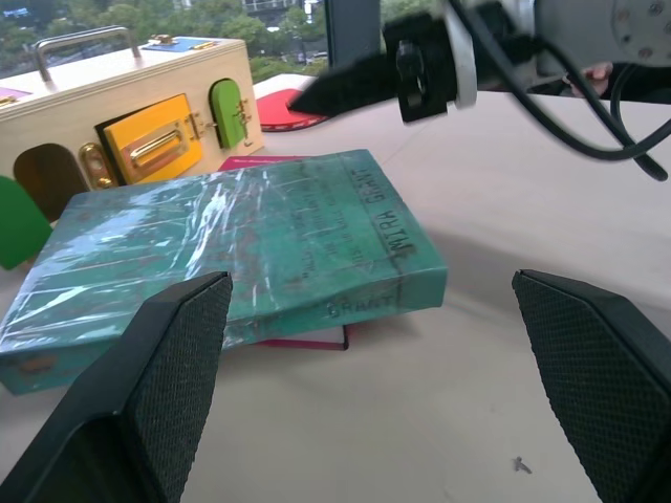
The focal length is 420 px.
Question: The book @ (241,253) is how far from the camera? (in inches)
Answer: The range from the camera to the book @ (241,253) is 9.5 inches.

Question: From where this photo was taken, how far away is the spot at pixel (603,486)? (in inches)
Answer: The distance from the camera to the spot at pixel (603,486) is 2.7 inches.

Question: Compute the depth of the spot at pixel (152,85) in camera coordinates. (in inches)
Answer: The spot at pixel (152,85) lies at roughly 14.3 inches from the camera.

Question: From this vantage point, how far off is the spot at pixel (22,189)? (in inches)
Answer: The range from the camera to the spot at pixel (22,189) is 11.3 inches.

